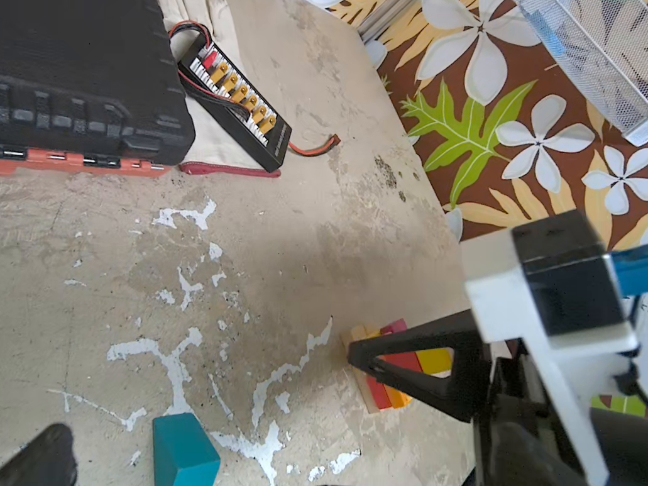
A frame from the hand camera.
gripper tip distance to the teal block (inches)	7.5
